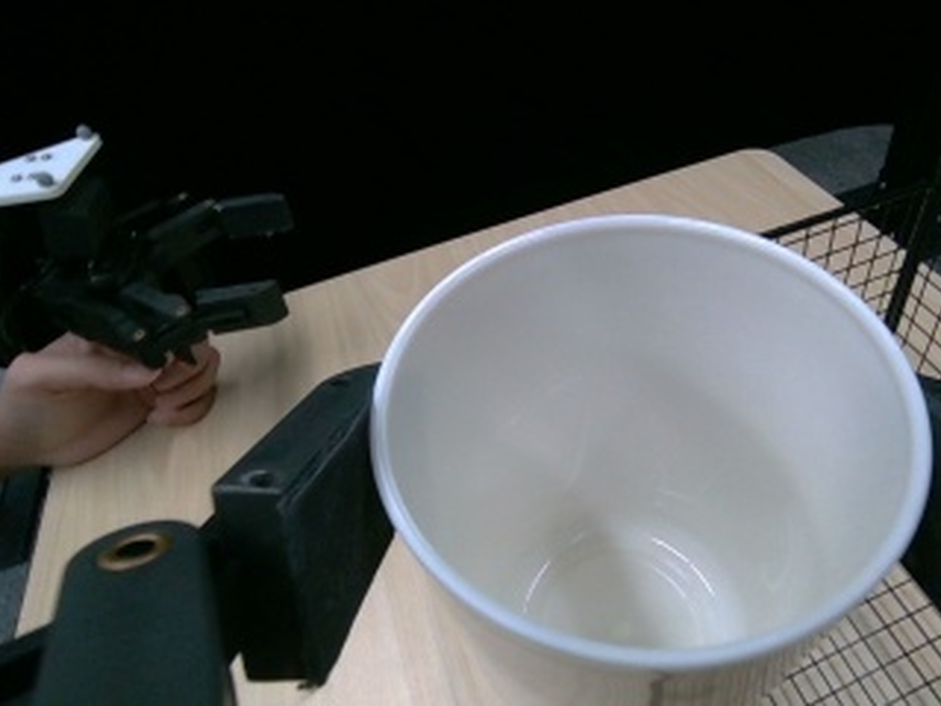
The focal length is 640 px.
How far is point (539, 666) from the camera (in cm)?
6.2
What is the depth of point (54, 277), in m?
0.331
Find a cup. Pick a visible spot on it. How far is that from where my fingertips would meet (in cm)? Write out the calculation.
Where the fingertips would meet: at (620, 390), depth ≈ 11.2 cm
Cup: at (651, 422), depth ≈ 12.2 cm
Ahead = object depth − fingertip depth = 12.2 − 11.2 = 1.0 cm
Right of the fingertips ≈ 0.7 cm
Down from the fingertips ≈ 0.7 cm
Straight-line distance = √(ahead² + right² + down²) = √(1.0² + 0.7² + 0.7²) = 1.4 cm
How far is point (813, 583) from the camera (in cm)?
9.2
